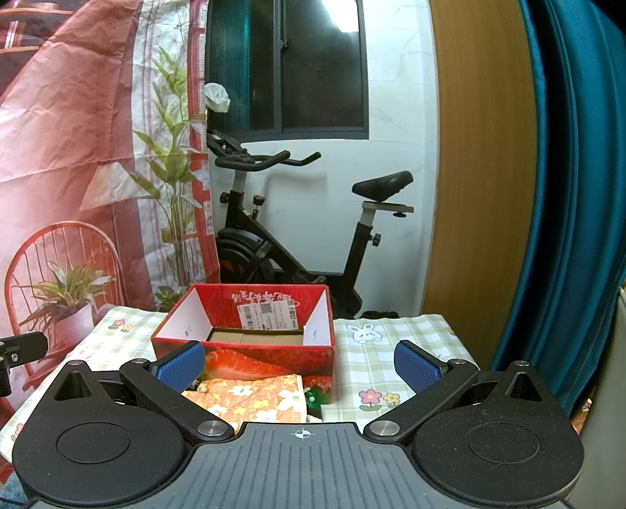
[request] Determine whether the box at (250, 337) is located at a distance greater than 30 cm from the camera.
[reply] Yes
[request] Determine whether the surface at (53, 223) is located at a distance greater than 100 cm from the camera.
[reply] No
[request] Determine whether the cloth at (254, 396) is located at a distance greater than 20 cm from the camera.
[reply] Yes
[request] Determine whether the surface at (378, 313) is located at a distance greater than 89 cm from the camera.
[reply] Yes
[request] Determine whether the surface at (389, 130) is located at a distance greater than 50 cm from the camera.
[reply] Yes
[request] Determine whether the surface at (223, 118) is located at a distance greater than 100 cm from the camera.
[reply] Yes
